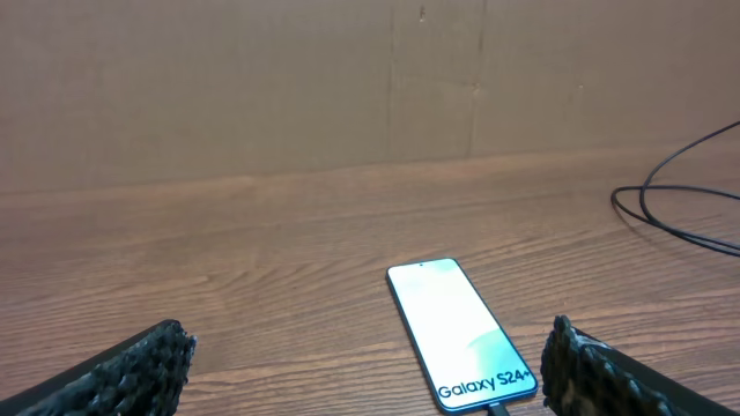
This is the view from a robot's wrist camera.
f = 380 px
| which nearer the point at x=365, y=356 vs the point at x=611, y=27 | point at x=365, y=356 |
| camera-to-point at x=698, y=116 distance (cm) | 72.0 |
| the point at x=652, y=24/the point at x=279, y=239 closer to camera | point at x=279, y=239 |
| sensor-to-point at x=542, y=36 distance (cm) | 59.5 |
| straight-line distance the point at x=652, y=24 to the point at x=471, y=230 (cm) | 50.9 |
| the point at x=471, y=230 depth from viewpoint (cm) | 45.4 |
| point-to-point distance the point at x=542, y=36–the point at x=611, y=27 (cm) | 12.1 |
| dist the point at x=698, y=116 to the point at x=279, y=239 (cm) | 82.2 |
